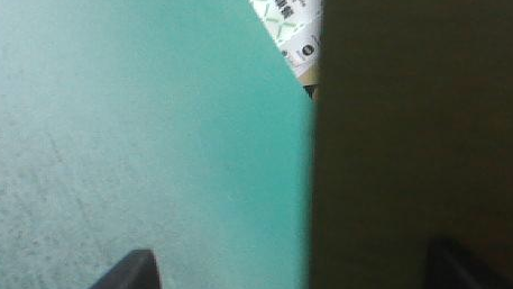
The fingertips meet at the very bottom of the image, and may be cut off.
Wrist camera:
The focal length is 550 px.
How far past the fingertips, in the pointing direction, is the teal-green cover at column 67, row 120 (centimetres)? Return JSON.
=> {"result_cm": 31.0}
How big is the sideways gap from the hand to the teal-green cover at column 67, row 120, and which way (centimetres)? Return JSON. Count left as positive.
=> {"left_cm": 16.8}
